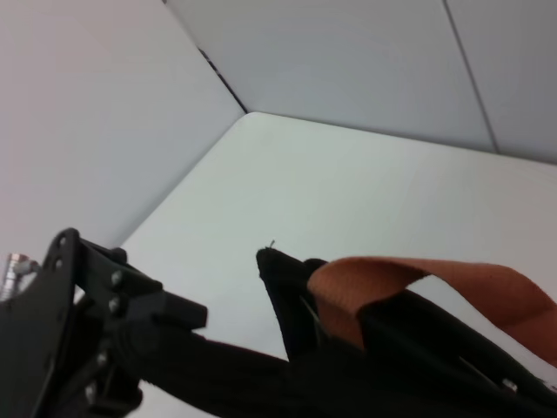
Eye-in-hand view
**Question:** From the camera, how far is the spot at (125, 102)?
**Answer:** 66.5cm

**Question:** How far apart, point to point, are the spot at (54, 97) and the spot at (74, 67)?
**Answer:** 4.2cm

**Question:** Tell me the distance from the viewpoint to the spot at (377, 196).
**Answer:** 51.3cm

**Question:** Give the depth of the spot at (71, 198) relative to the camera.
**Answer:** 65.9cm

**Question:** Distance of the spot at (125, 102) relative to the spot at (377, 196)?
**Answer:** 34.9cm

